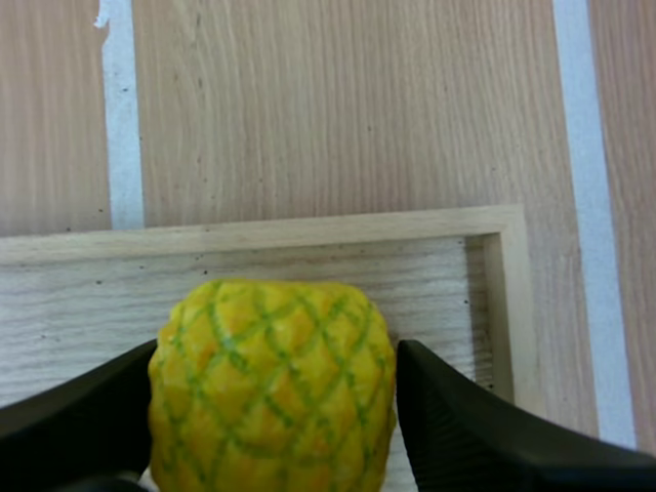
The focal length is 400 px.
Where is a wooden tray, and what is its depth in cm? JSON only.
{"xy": [445, 274], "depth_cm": 13.0}
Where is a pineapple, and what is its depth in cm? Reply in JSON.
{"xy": [272, 373], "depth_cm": 7.4}
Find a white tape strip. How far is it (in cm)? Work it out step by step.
Pixel: (586, 154)
Opposite edges: (579, 225), (611, 222)
Size in the image = √((611 − 579)² + (225 − 222)²) = 32 px
Real size ≈ 1.1 cm
Distance from the camera = focal length × real size ÷ size in the image = 400 × 1.1 ÷ 32 = 13.8 cm
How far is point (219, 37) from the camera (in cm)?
14.2
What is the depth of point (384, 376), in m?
0.085
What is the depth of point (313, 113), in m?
0.140
